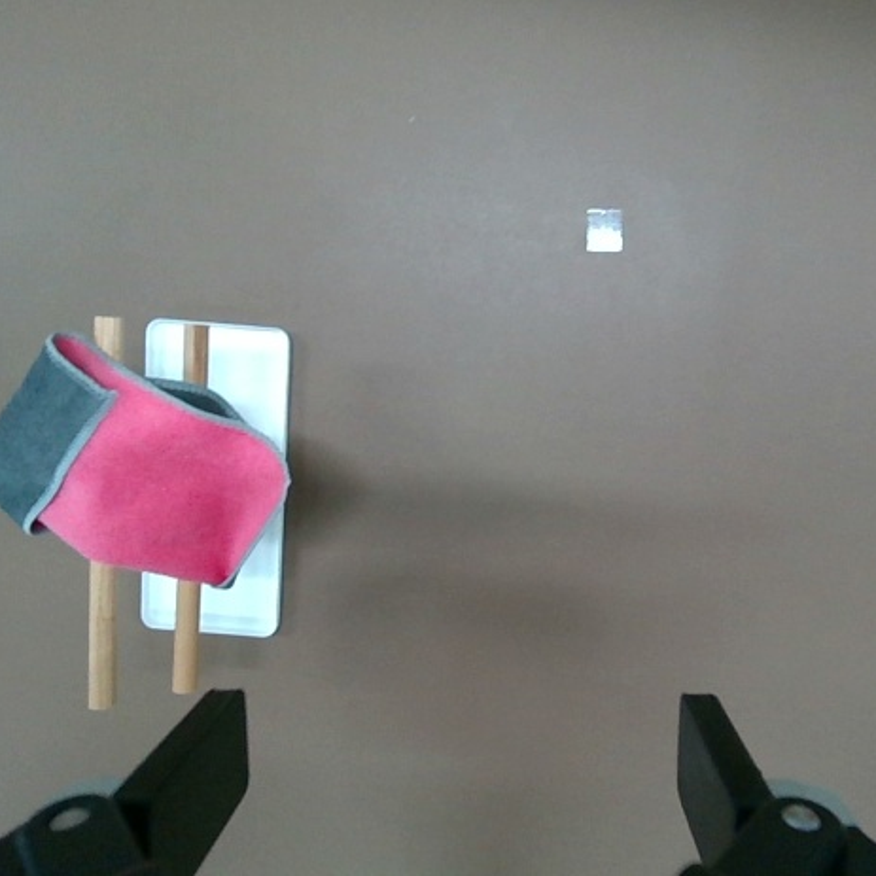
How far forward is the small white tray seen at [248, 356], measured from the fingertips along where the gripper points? 39.0 centimeters
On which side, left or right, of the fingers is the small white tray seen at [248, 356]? left
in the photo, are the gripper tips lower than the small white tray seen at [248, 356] yes
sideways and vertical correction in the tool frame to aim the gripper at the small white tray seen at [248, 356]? left: 18.7 centimeters, then up: 8.3 centimeters
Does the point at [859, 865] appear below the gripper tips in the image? yes
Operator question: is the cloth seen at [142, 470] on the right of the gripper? no
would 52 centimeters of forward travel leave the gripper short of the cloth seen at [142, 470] no
